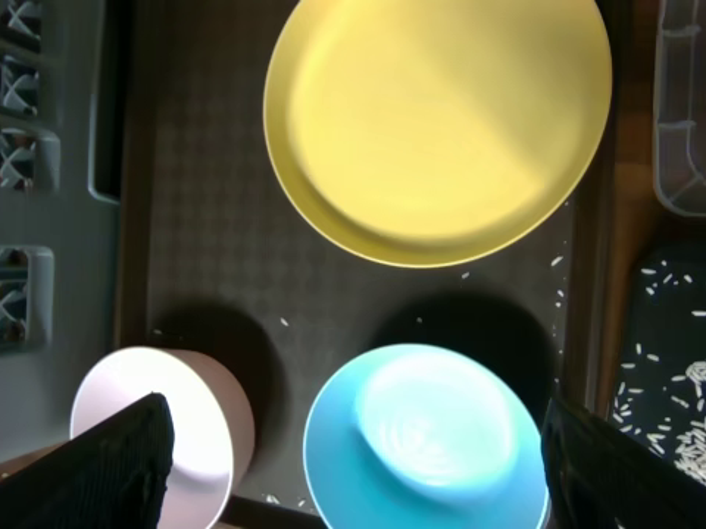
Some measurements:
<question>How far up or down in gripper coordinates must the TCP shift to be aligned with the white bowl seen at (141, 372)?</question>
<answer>down 11.9 cm</answer>
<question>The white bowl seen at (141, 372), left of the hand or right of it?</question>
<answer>left</answer>
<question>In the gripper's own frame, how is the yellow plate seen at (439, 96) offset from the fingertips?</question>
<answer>right 4.8 cm, then up 4.5 cm, then forward 21.3 cm</answer>
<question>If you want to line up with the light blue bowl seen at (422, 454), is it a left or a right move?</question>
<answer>right</answer>
